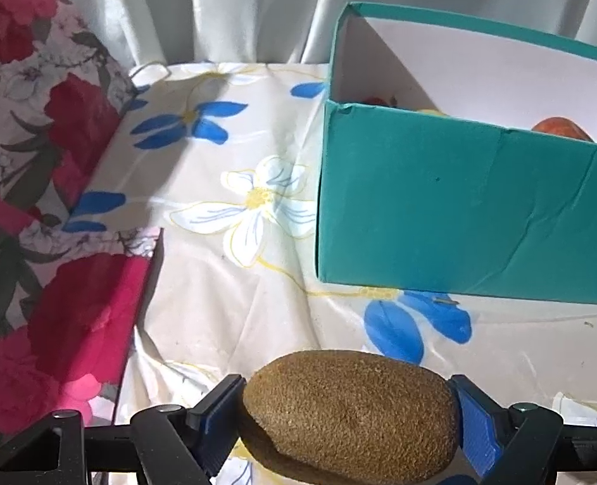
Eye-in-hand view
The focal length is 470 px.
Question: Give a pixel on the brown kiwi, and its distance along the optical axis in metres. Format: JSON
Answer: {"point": [349, 418], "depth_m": 0.11}

